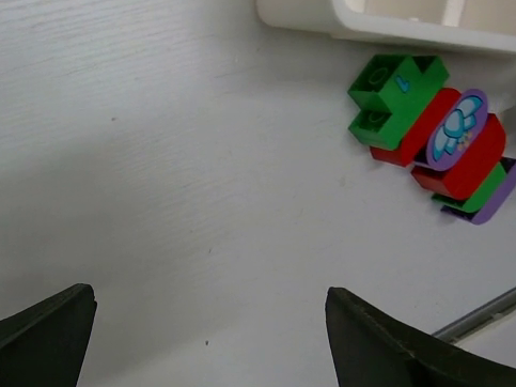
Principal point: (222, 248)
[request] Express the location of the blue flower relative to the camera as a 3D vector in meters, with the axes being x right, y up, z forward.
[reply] (0.169, 0.084, 0.302)
